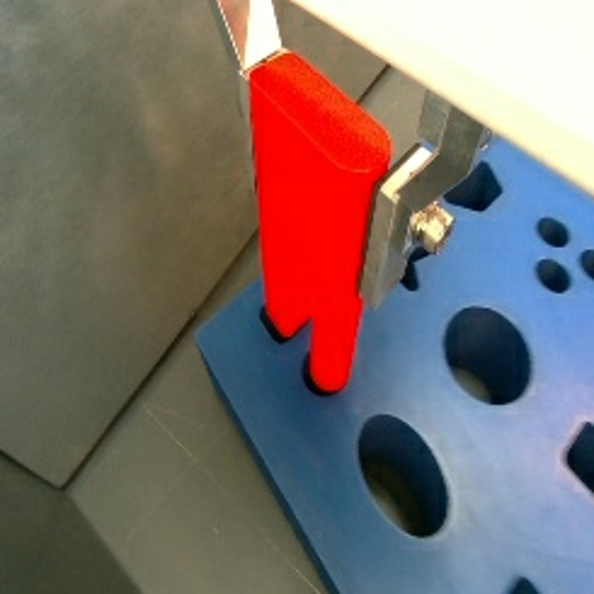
<question>Looking at this photo, what's the depth of the point at (313, 580) (inches)? A rough figure will do. Answer in a sentence.</question>
<answer>From where the picture was taken, the point at (313, 580) is about 8 in away.</answer>
<question>Which of the point at (241, 144) and the point at (93, 326) is the camera farther from? Answer in a sentence.</question>
<answer>Between the point at (241, 144) and the point at (93, 326), the more distant from the lens is the point at (241, 144).</answer>
<question>I'd like the distance from the camera to the point at (214, 309). Report lengths in inches. A rough figure will do. Answer in a sentence.</question>
<answer>In this image, the depth of the point at (214, 309) is roughly 11 in.</answer>
<question>Estimate how far from the lens the point at (226, 558) is. Report lengths in inches. A rough figure will do. Answer in a sentence.</question>
<answer>Along the camera's viewing axis, the point at (226, 558) is 8 in out.</answer>
<question>please estimate depth for the point at (224, 452)
Report lengths in inches. A rough figure will do. Answer in a sentence.</question>
<answer>From the viewpoint of this photo, the point at (224, 452) is 9 in away.</answer>
